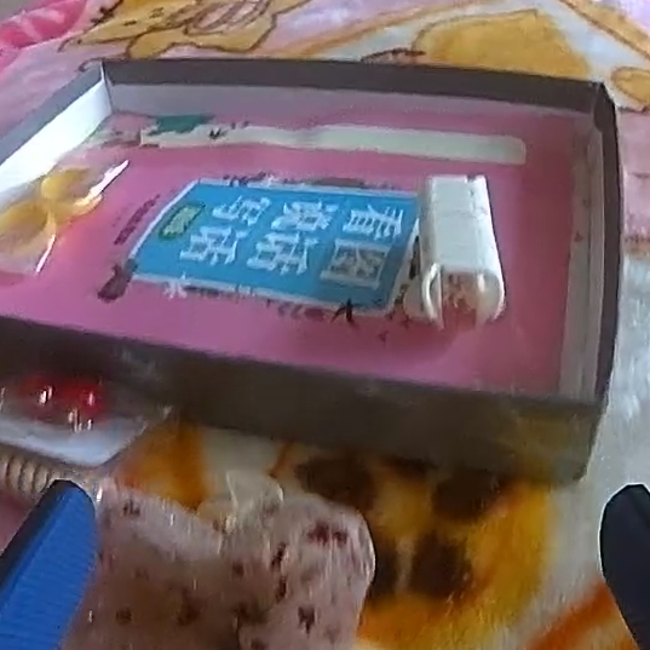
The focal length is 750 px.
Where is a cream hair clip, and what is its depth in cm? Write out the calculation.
Location: (459, 245)
Endpoints: (416, 250), (498, 250)
Apparent span = 498 − 416 = 82 px
Physical span ≈ 2.8 cm
Depth = focal length × physical span ÷ apparent span = 750 × 2.8 ÷ 82 = 25.6 cm
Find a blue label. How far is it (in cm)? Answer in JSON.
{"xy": [283, 239], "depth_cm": 32.5}
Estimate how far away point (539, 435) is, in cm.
21.0
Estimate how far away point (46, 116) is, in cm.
39.2
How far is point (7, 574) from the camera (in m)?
0.08
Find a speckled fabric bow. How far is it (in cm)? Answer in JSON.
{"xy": [259, 596], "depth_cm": 15.5}
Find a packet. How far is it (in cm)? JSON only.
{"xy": [59, 402], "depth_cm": 24.1}
